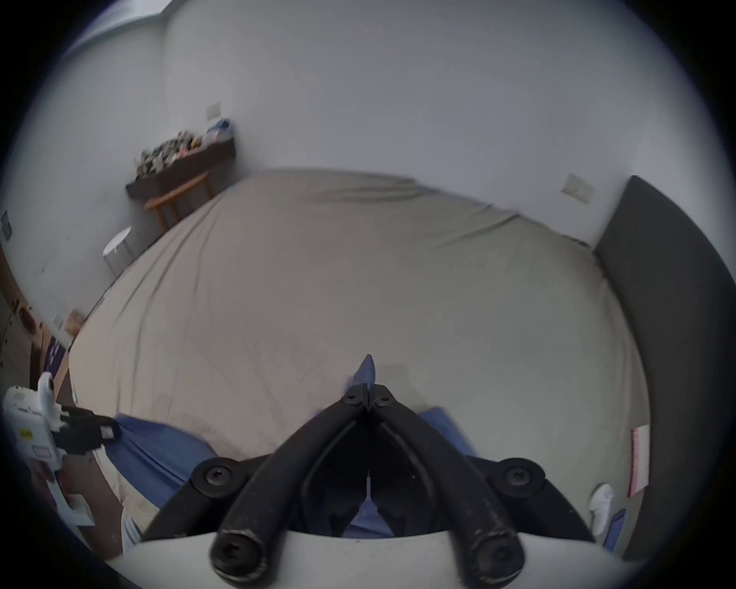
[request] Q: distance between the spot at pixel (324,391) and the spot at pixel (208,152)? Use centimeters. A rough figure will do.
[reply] Roughly 147 centimeters
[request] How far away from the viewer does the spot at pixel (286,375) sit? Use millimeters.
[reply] Roughly 363 millimeters
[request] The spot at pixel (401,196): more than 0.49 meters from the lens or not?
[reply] Yep
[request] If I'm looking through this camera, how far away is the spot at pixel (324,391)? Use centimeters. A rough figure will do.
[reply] Roughly 35 centimeters
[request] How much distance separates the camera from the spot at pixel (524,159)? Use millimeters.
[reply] Roughly 661 millimeters
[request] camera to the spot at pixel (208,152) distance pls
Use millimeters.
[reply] Roughly 899 millimeters
